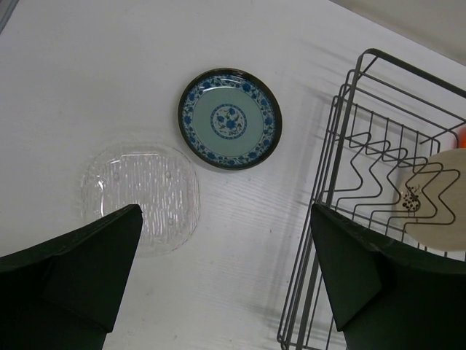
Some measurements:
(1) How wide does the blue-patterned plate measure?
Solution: about 14.9 centimetres
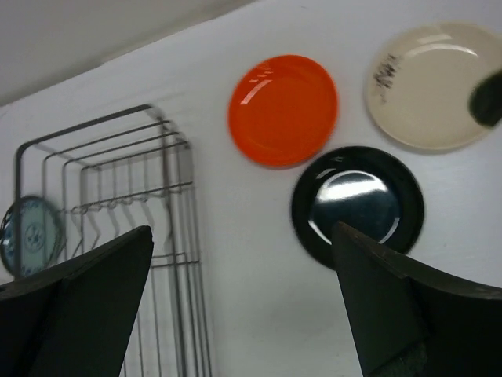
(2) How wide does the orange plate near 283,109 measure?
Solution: about 15.1 centimetres
